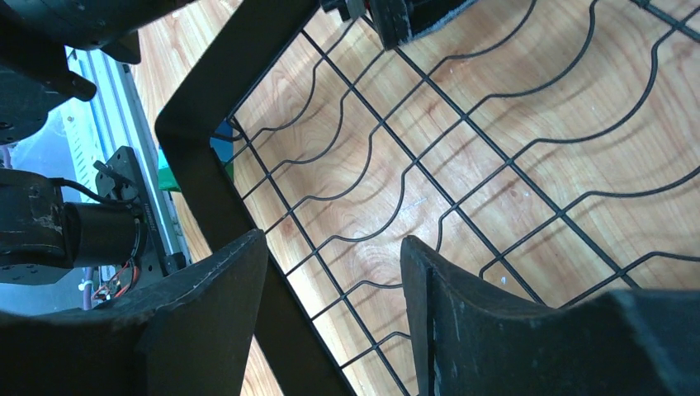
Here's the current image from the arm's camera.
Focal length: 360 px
deeper of the spot at (x=48, y=87) and the spot at (x=419, y=76): The spot at (x=419, y=76)
deeper of the spot at (x=268, y=214) and the spot at (x=514, y=174): The spot at (x=268, y=214)
deeper of the spot at (x=686, y=196) and the spot at (x=440, y=326): The spot at (x=686, y=196)
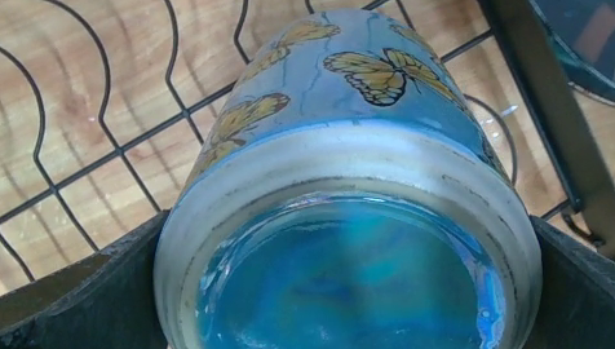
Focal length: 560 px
deeper of the spot at (x=184, y=313) and the spot at (x=146, y=140): The spot at (x=146, y=140)
deeper of the spot at (x=260, y=29) and the spot at (x=264, y=277): The spot at (x=260, y=29)
